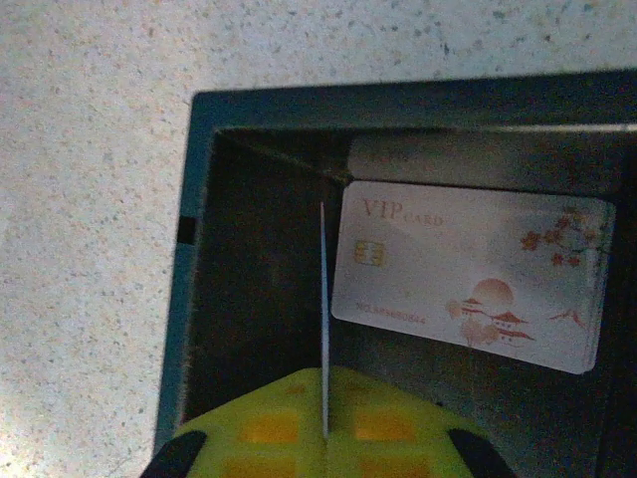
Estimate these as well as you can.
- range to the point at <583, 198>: 5 in
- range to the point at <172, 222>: 8 in
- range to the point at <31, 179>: 11 in
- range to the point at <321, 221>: 6 in
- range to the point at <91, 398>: 10 in
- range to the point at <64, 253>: 10 in
